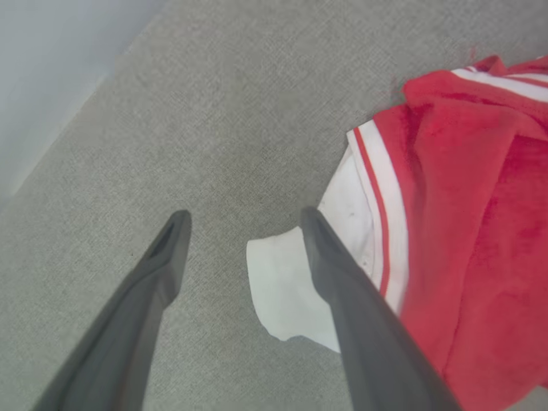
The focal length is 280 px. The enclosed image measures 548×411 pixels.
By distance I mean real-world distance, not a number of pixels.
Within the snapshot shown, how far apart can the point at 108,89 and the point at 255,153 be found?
0.450ft

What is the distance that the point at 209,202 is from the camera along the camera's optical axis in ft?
0.651

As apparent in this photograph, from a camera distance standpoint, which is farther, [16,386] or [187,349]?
[16,386]

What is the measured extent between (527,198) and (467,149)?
38mm

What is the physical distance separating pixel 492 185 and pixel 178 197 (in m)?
0.189

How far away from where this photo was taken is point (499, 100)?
14.8cm

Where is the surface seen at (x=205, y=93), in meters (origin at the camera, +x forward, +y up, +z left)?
(0.202, 0.083, 0.050)

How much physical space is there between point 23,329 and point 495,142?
1.193 ft

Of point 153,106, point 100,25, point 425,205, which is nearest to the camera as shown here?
point 425,205

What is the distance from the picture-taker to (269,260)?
0.184m

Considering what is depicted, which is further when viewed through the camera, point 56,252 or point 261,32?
point 56,252

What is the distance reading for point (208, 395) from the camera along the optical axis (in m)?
0.200

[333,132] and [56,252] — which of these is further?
[56,252]

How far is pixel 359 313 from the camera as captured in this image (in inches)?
2.66

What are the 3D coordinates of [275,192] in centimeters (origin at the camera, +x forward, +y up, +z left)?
(19.2, 1.0, -0.1)

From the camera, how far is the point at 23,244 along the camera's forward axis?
0.225 m

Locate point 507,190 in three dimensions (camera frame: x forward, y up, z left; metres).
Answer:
(0.148, 0.008, -0.122)

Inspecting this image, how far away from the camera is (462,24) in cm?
17.9

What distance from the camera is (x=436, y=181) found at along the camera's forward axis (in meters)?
0.154

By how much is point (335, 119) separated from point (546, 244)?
13.3 centimetres

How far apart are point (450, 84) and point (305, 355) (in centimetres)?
19.2

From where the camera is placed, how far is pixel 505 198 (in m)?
0.148

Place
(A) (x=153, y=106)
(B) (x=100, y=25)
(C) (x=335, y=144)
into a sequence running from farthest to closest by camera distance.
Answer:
(B) (x=100, y=25), (A) (x=153, y=106), (C) (x=335, y=144)
